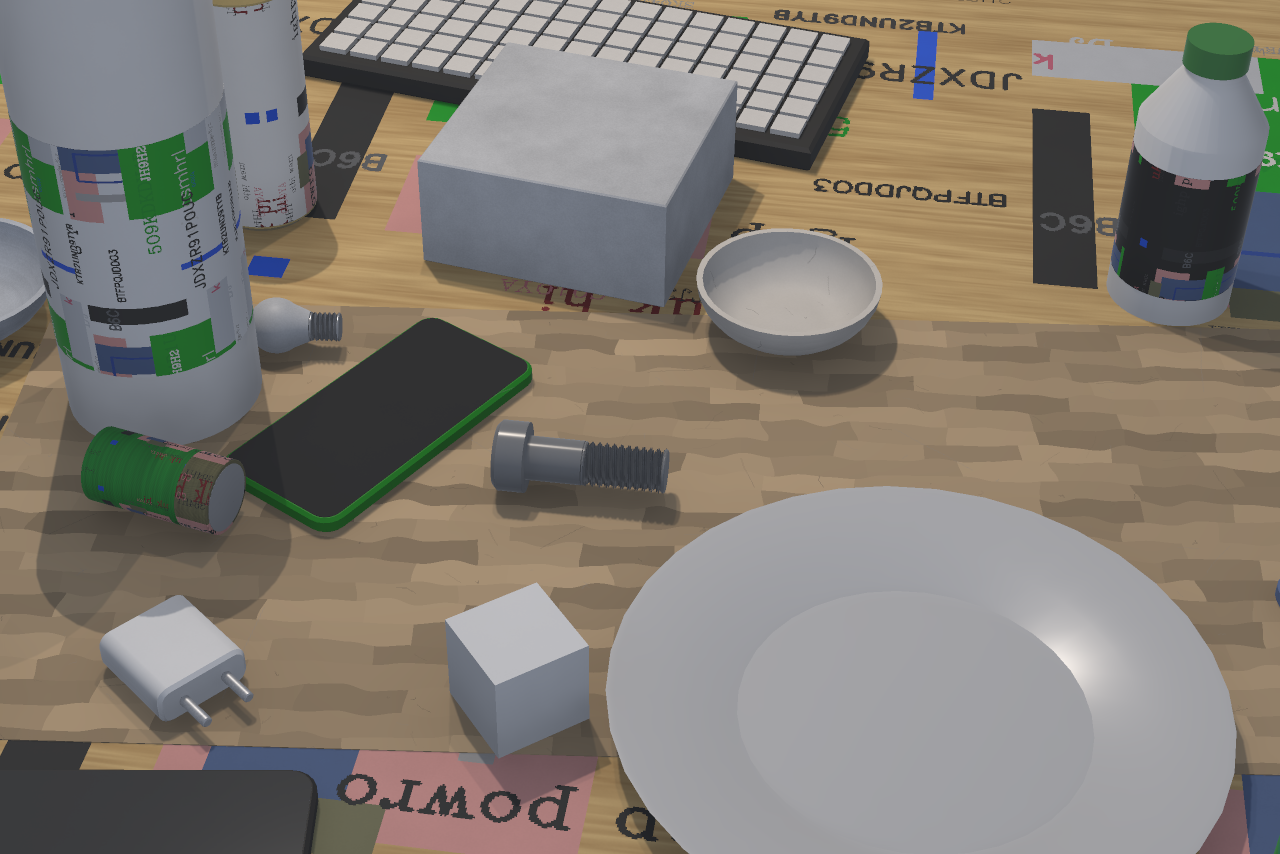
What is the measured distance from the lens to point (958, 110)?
1.162 metres

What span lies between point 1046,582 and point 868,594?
0.073 m

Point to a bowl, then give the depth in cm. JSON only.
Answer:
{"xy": [788, 290], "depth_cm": 101.8}

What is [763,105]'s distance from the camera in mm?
1131

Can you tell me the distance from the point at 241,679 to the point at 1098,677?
33.7 centimetres

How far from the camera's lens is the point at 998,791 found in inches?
30.40

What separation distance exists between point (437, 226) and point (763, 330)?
181mm

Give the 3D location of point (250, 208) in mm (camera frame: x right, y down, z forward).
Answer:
(-197, -110, 1048)

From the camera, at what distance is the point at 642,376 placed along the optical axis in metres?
0.971

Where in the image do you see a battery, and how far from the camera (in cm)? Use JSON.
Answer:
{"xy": [163, 480], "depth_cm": 86.6}

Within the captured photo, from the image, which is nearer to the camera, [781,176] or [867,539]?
[867,539]

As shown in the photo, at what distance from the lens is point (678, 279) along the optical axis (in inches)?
40.58

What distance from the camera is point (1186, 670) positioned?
80.6 cm

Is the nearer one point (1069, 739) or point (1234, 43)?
point (1069, 739)

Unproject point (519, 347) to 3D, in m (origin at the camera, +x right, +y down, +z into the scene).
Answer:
(-0.057, -0.038, 0.987)

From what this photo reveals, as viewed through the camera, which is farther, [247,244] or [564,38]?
[564,38]

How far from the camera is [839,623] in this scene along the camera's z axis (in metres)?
0.840

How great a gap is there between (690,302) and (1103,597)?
274mm

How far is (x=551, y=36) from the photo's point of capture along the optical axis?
119.1cm
